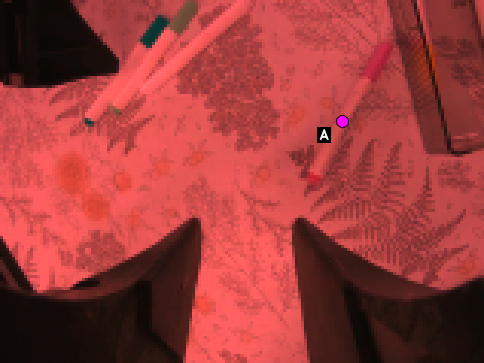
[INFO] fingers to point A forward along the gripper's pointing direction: 12 centimetres.
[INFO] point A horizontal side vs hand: Right.
